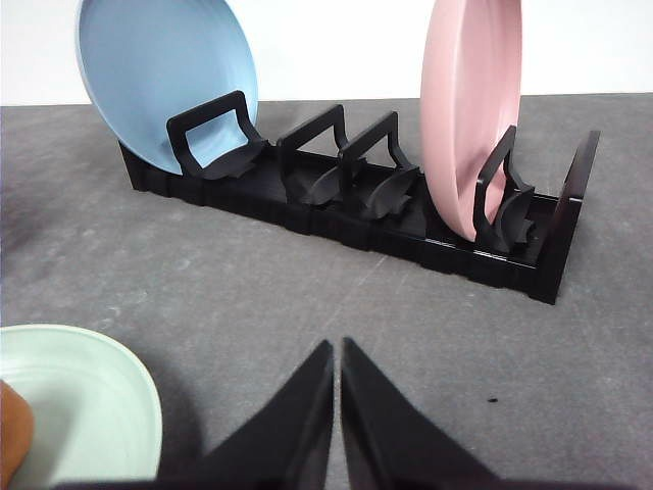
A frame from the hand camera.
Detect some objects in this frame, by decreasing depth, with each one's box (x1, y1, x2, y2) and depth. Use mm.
1. black dish rack: [120, 91, 600, 304], 432 mm
2. light blue plate: [77, 0, 258, 175], 428 mm
3. pink plate: [420, 0, 521, 241], 356 mm
4. light green plate: [0, 325, 162, 490], 247 mm
5. brown food item: [0, 380, 34, 490], 213 mm

